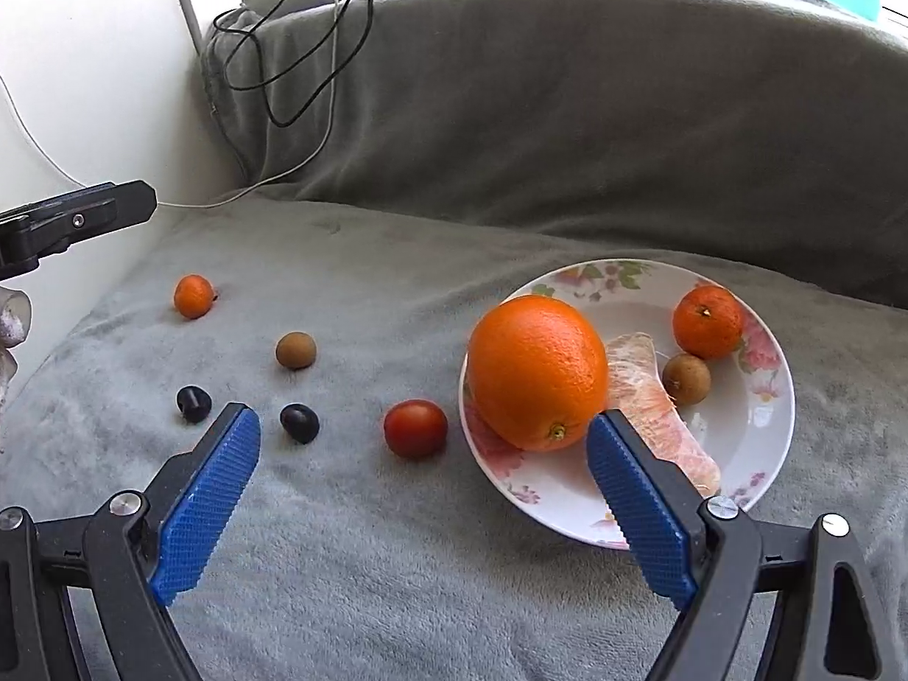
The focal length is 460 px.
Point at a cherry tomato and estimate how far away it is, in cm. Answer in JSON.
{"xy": [413, 427], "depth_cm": 21.8}
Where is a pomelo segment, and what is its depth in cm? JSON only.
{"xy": [658, 414], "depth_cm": 18.1}
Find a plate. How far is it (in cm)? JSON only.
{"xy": [778, 414], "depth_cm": 16.3}
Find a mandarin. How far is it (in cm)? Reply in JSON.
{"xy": [705, 320], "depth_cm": 19.8}
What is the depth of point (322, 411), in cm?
26.1
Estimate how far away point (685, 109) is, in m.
0.252
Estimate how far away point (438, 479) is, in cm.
21.4
